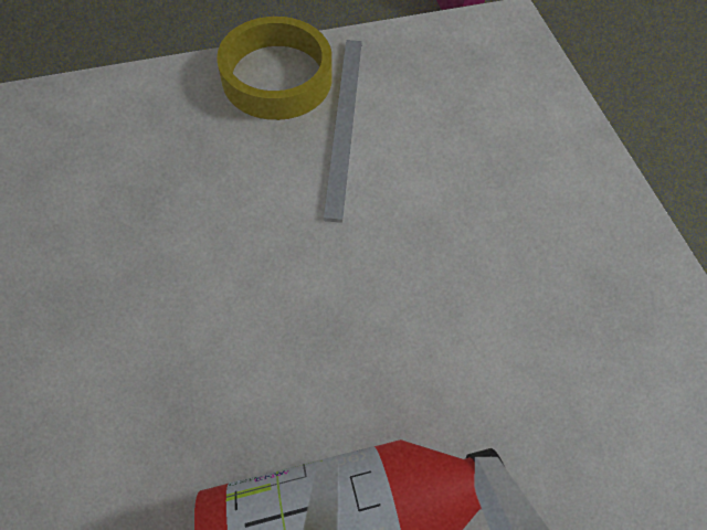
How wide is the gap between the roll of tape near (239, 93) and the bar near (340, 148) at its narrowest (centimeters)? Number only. 0.8
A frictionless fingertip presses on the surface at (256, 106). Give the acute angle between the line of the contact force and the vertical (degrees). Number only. 90
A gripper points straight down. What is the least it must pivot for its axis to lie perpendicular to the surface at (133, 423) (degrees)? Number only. 0
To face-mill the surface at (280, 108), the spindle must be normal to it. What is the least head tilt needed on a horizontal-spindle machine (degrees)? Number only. 0
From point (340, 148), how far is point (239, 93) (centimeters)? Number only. 9.0
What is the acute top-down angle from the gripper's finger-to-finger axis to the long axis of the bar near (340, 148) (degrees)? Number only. 84
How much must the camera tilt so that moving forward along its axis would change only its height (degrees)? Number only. 27
